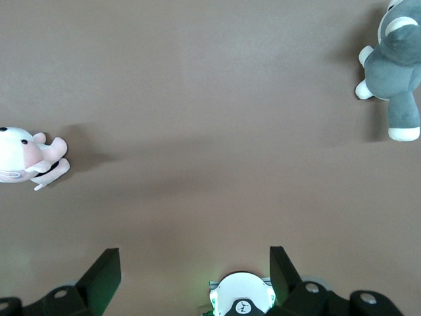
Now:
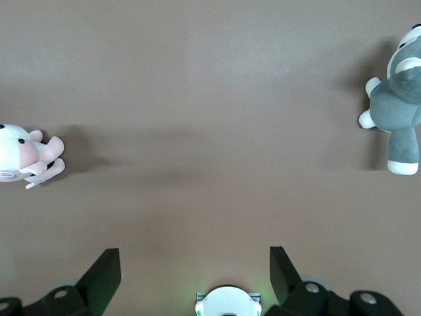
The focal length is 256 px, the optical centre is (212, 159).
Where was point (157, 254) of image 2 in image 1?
[167, 245]
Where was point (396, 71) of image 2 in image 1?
[386, 34]
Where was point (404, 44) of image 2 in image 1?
[393, 6]
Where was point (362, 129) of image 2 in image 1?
[360, 100]
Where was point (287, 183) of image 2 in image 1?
[289, 163]
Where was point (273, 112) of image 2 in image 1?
[268, 92]
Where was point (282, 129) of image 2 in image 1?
[278, 108]
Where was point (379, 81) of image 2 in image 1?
[372, 49]
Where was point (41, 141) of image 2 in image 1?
[44, 142]
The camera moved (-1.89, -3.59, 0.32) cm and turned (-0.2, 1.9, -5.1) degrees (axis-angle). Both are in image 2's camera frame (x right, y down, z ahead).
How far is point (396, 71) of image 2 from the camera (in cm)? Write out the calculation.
Match in image 1: (386, 34)
Lens distortion: small
Without the rotation = (386, 34) rotated by (0.2, -1.9, 5.1) degrees = (384, 51)
Shift in y = 51 − 71 = -20 px
Pixels from centre = 51 − 159 = -108 px
Depth = (focal length × move down − pixels from centre × move ahead) ÷ shift = (256 × (-3.59) − (-108) × 0.32) ÷ (-20) = (-919.04 − (-34.56)) ÷ (-20) = -884.48 ÷ (-20) = 44.2 cm
